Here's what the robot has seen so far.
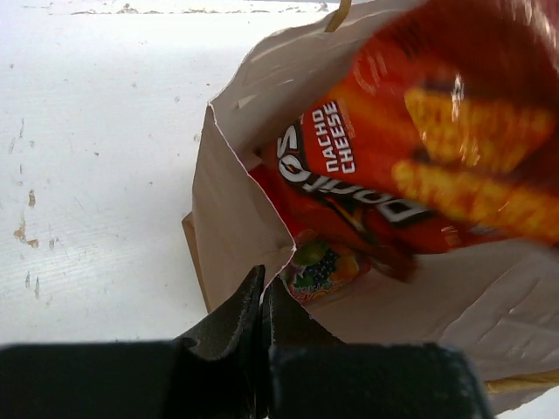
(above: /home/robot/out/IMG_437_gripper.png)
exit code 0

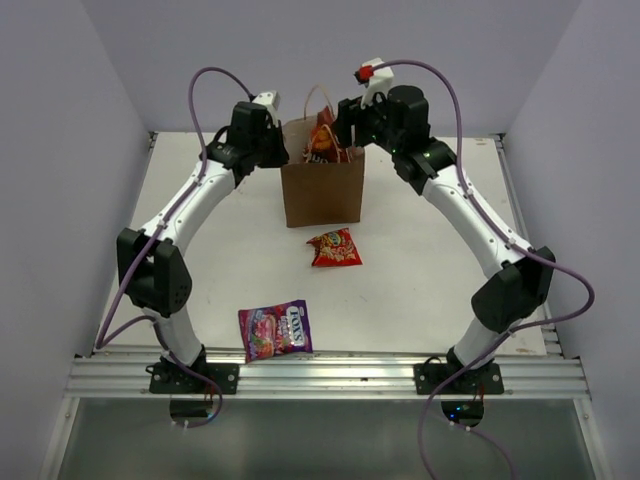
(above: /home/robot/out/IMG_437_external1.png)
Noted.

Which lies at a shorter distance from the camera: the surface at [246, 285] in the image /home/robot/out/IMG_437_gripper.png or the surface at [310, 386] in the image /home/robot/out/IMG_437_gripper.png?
the surface at [310, 386] in the image /home/robot/out/IMG_437_gripper.png
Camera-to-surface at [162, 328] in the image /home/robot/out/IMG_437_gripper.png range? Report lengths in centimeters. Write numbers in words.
thirty-three centimetres
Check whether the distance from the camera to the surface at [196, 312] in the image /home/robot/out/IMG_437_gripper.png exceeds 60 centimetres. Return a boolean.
false
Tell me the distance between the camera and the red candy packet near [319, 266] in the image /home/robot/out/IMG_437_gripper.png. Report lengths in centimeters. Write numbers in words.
thirty-one centimetres
